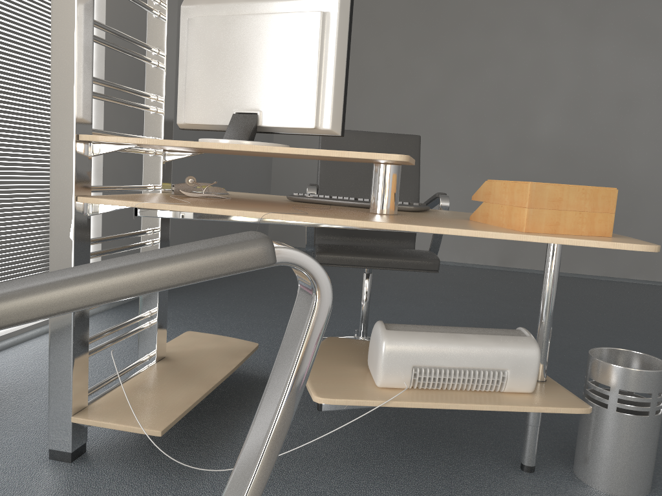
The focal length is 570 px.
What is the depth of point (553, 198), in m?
1.447
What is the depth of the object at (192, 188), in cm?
189.9
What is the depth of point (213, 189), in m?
2.081
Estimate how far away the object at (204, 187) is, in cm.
181.1
